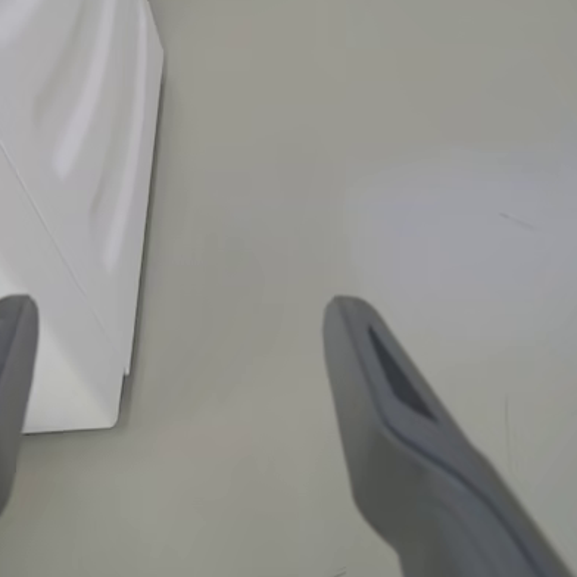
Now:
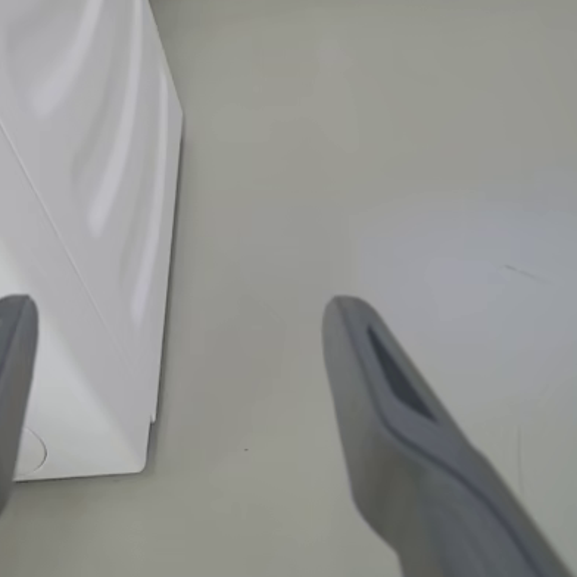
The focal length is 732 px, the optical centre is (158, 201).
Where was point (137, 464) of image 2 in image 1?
[109, 419]
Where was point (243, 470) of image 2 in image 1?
[220, 425]
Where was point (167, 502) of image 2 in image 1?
[140, 458]
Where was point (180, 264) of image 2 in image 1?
[158, 211]
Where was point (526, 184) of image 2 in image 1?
[521, 129]
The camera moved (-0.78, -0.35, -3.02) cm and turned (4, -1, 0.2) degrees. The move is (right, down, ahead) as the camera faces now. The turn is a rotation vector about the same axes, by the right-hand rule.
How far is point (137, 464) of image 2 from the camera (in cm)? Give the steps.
Match in image 1: (109, 419)
Lens distortion: small
Without the rotation = (109, 419) rotated by (-4, 1, -0.2) degrees = (122, 476)
Shift in x = 122 - 137 = -15 px
Pixels from centre = 122 - 158 = -36 px
Depth = (focal length * move right - pixels from centre * move ahead) / shift = (732 * (-0.78) - (-36) * (-3.02)) / (-15) = (-570.96 - 108.72) / (-15) = -679.68 / (-15) = 45.3 cm
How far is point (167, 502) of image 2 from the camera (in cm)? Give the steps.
Match in image 1: (140, 458)
Lens distortion: small
Without the rotation = (140, 458) rotated by (-4, 1, -0.2) degrees = (153, 517)
Shift in y = 517 - 502 = 15 px
Pixels from centre = 517 - 201 = 316 px
Depth = (focal length * move down - pixels from centre * move ahead) / shift = (732 * (-0.35) - 316 * (-3.02)) / 15 = (-256.2 - (-954.32)) / 15 = 698.12 / 15 = 46.5 cm
